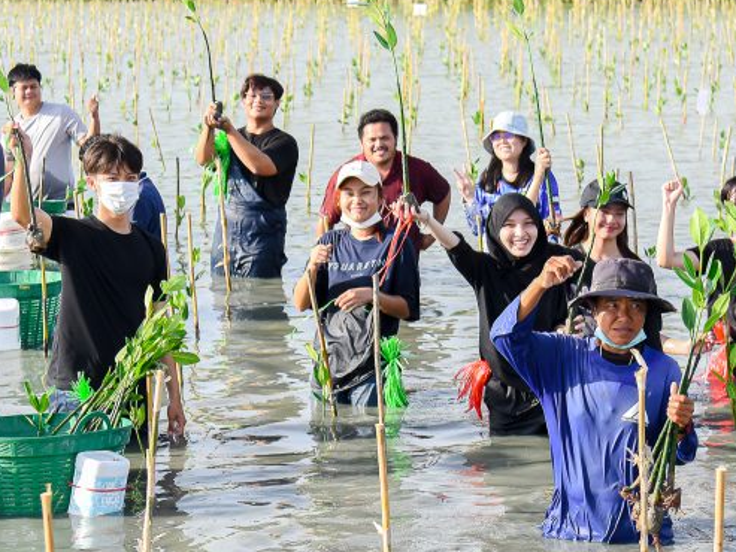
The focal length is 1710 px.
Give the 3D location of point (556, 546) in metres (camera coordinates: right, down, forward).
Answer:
(0.75, 1.08, 6.87)

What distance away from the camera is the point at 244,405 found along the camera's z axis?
939 centimetres

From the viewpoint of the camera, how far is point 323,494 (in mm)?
7799

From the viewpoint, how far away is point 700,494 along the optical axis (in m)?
7.75

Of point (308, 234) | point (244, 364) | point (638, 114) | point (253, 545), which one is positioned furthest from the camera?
point (638, 114)

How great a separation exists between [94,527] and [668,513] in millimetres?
2338

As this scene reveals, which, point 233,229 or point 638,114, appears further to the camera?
point 638,114

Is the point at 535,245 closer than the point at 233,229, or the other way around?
the point at 535,245

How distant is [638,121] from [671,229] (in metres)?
14.3

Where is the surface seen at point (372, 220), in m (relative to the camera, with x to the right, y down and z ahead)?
(0.02, -0.29, 8.78)

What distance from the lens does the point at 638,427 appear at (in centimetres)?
609

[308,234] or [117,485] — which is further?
[308,234]

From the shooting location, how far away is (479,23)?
3201 cm

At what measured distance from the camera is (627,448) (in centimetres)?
632

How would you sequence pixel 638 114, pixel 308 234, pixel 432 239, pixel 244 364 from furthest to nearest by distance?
pixel 638 114 > pixel 308 234 > pixel 244 364 > pixel 432 239

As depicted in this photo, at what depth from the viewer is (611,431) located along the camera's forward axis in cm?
633

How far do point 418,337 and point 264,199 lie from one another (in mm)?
1443

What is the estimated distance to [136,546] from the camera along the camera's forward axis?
694 cm

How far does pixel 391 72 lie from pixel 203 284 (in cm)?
1755

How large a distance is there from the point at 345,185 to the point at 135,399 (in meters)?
2.08

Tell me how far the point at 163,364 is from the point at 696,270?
2559 mm

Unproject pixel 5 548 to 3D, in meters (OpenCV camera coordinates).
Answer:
(-1.45, 1.09, 6.89)

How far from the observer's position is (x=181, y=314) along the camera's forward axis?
22.6 ft
